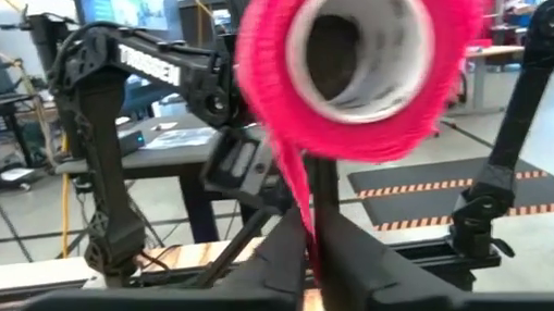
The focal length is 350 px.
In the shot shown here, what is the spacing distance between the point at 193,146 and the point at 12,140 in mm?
3824

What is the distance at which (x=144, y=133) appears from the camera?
4.021 ft

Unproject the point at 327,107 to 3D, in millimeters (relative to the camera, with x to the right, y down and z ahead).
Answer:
(13, -12, 89)

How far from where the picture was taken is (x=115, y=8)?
910 millimetres

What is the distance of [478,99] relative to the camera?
4404mm

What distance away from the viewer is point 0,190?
12.235 ft

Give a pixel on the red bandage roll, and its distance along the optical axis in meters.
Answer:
(355, 53), 0.112 meters

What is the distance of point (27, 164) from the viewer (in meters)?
3.866

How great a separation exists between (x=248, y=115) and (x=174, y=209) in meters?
2.720

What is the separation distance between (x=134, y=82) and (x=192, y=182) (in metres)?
0.338

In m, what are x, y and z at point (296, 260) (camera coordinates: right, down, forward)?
(0.004, 0.021, 0.069)

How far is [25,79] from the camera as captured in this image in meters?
3.715

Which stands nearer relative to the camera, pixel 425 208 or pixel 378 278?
pixel 378 278

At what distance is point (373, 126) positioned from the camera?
0.294 feet

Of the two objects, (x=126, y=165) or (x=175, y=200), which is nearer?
(x=126, y=165)

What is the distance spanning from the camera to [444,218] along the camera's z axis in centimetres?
230.0

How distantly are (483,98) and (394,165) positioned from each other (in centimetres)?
211.9

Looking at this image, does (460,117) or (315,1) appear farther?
(460,117)
